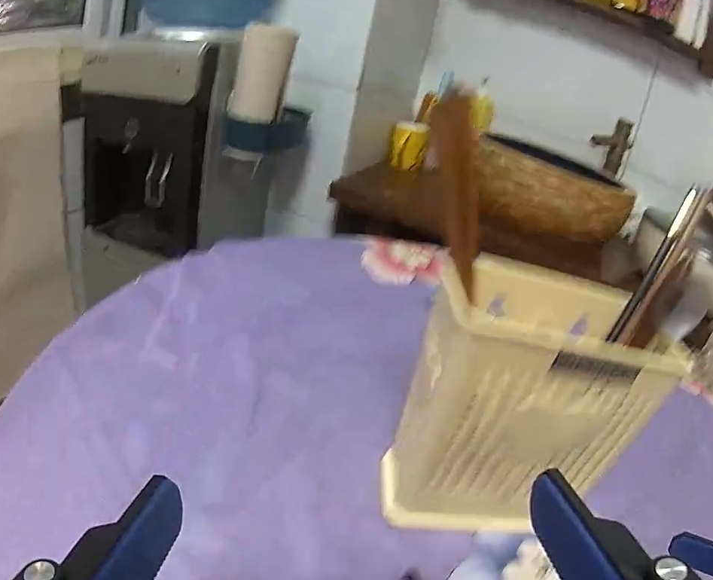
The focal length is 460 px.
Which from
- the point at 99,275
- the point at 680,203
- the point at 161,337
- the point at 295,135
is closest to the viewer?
the point at 161,337

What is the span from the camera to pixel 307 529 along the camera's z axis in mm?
248

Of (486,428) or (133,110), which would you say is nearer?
(486,428)

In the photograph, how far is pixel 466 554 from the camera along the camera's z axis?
25.1 centimetres

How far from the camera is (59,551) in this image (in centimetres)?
19.1

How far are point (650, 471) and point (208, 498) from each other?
37.1 cm

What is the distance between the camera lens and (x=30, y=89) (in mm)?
657

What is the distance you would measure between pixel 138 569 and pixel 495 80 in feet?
4.184

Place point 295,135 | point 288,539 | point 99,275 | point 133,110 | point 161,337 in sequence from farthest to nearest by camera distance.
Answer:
1. point 99,275
2. point 295,135
3. point 133,110
4. point 161,337
5. point 288,539

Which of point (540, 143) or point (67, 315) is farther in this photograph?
point (540, 143)

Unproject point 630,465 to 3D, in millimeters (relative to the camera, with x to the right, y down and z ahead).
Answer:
(247, 150, 338)

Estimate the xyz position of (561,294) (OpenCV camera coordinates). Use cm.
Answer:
(12.2, 0.0, 25.8)

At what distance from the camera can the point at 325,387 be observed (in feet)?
1.194

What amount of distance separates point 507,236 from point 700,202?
0.568 m

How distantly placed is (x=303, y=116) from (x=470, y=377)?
76.2 cm

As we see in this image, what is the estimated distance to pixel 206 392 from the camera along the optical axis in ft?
1.088

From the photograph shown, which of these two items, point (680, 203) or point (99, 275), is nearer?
point (99, 275)

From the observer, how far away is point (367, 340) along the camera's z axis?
0.433m

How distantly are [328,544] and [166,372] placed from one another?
0.613 feet

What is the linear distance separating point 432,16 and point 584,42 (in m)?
0.405

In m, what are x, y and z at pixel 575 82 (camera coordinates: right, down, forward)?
(0.564, -0.559, 1.025)

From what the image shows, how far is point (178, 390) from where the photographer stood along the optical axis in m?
0.326

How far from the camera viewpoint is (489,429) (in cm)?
22.1
